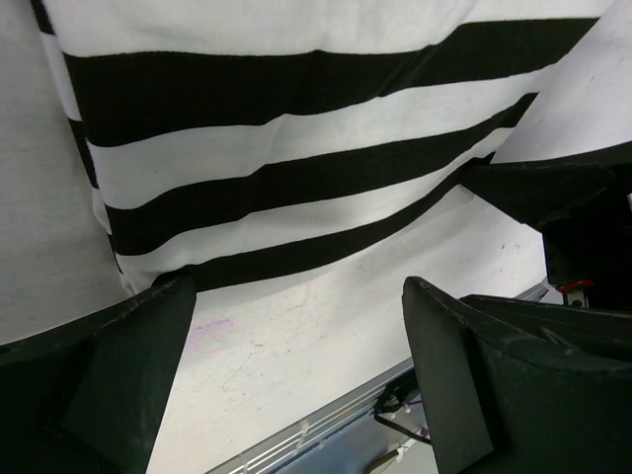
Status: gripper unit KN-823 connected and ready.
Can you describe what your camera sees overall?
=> A piece of fabric with black and white bands lies on a pale, flat surface. Dark gripper fingers reach in from the lower part of the view, and past the edge of the surface there is a blurry area with a dark cable or strap.
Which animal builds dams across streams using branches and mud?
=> The beaver
Say how far the striped cloth at (296, 148) is from point (318, 95). (Unit: centimeters)
=> 2.1 cm
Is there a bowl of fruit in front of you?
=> No, there is no bowl of fruit in view.
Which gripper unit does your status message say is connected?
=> The connected gripper unit is KN-823.
Find the distance between the striped cloth at (296, 148) and the camera. (Unit: centimeters)
=> 13.2 cm
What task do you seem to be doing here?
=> Handling or folding fabric
Let me know the depth of point (428, 120). (Unit: centimeters)
=> 15.3 cm
Could you estimate how much farther point (596, 127) is from the camera than point (203, 406)? (Unit: centimeters)
=> 7.9 cm
